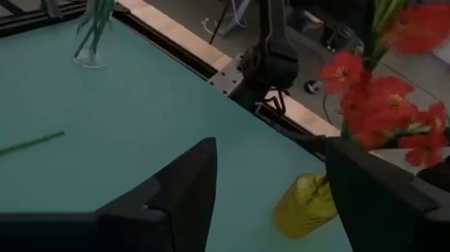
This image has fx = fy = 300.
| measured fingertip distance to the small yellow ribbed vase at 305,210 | 33.3 cm |
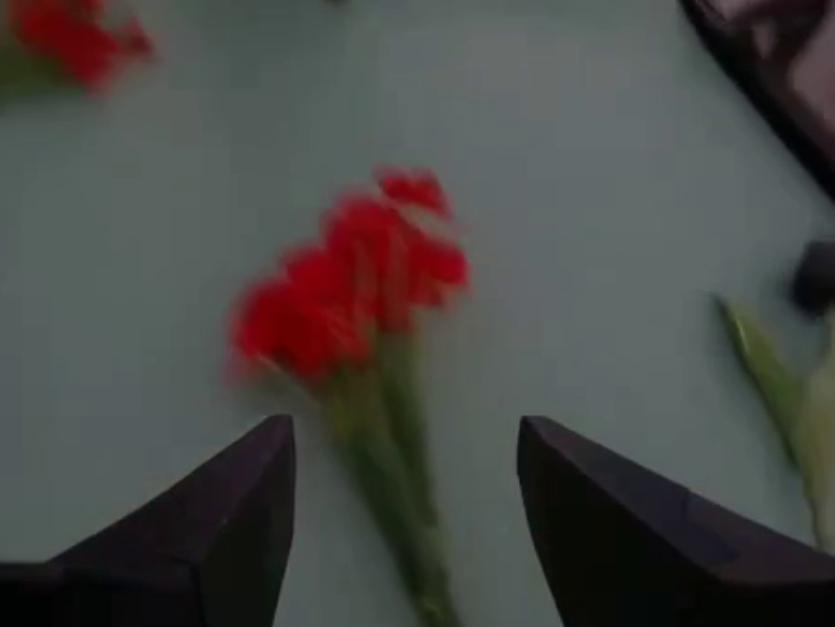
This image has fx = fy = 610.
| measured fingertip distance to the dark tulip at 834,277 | 32.0 cm |
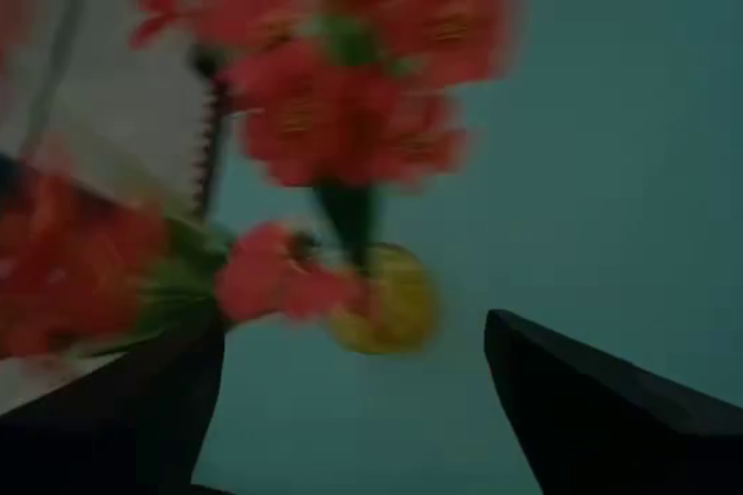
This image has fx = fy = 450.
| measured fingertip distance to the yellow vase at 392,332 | 16.6 cm |
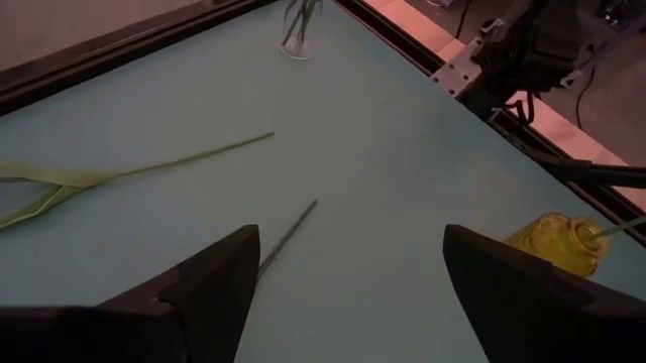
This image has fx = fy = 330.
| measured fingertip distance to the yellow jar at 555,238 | 32.8 cm |
